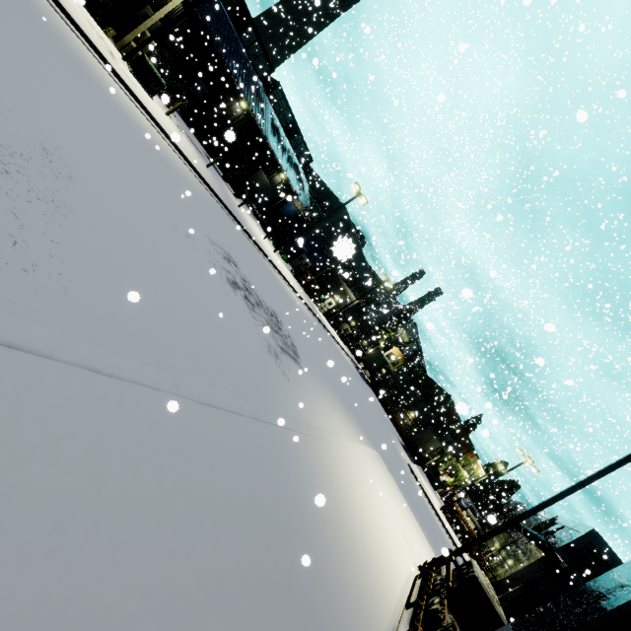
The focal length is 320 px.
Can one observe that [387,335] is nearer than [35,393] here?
No

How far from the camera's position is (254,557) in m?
3.77

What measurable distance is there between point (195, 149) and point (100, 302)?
2337 cm

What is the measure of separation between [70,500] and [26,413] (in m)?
0.74

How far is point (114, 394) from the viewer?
329 centimetres

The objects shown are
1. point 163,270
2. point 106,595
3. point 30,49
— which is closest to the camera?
point 106,595

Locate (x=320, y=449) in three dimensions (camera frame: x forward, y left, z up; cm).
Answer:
(848, -15, -359)

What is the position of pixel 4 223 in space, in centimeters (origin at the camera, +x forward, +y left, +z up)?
(366, 361, 107)

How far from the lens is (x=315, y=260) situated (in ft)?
149

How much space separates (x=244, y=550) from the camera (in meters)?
3.69

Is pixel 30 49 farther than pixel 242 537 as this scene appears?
Yes

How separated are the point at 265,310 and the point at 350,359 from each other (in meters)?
32.2

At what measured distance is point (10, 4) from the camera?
25.2 ft

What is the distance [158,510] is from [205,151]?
107 feet

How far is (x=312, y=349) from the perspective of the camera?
18906 mm

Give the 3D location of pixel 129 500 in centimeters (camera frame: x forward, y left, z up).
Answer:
(278, 164, -163)

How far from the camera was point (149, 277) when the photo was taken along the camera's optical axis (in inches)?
237

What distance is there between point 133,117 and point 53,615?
1512 centimetres

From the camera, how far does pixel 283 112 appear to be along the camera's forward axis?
127 feet

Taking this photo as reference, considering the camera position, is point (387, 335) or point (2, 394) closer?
point (2, 394)

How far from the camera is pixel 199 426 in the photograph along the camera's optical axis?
429 centimetres

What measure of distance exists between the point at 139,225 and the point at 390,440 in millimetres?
29283

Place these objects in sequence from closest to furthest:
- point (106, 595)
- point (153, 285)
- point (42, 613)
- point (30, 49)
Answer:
point (42, 613) < point (106, 595) < point (153, 285) < point (30, 49)
